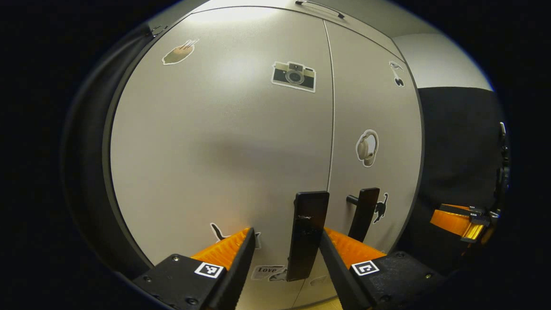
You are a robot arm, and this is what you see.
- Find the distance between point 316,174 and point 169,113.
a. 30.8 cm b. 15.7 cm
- b
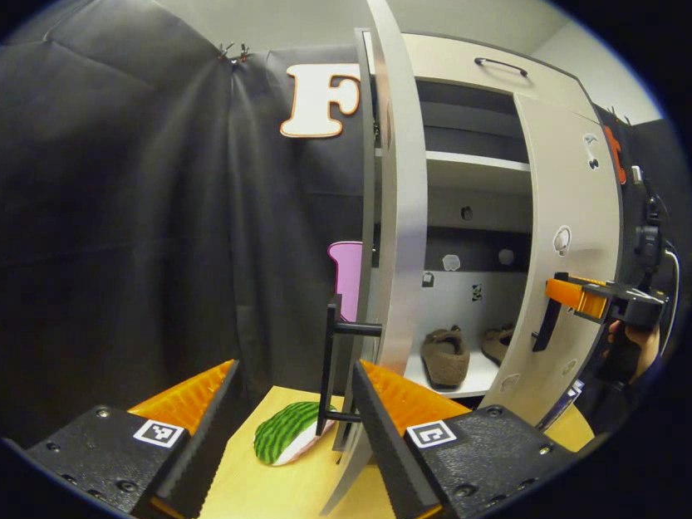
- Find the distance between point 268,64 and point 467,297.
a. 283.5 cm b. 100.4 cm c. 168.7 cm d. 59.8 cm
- b
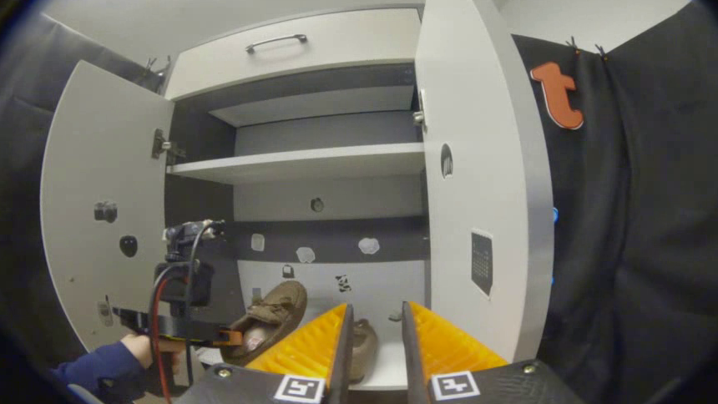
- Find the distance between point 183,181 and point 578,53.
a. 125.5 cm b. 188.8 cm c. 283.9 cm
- a
